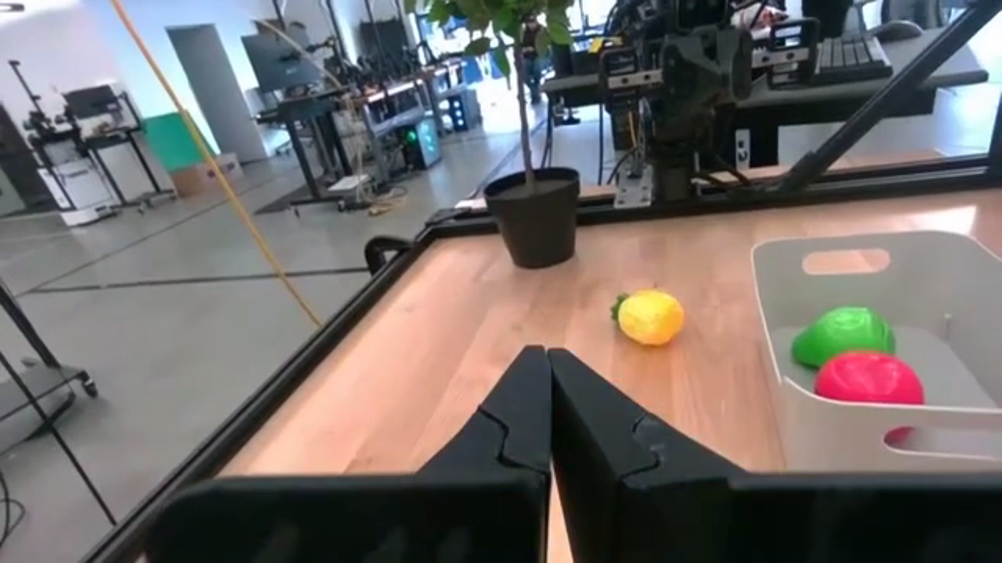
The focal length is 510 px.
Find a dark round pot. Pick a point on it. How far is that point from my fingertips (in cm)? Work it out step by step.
Where the fingertips would meet: pixel (552, 375), depth ≈ 11.0 cm
Dark round pot: pixel (534, 213), depth ≈ 58.5 cm
Forward = object depth - fingertip depth = 58.5 - 11.0 = 47.5 cm
Right of the fingertips ≈ 2.4 cm
Down from the fingertips ≈ -10.3 cm
Straight-line distance = √(forward² + right² + down²) = √(47.5² + 2.4² + (-10.3)²) = 48.7 cm
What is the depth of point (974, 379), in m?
0.334
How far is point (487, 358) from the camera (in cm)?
47.6
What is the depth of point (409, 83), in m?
4.984
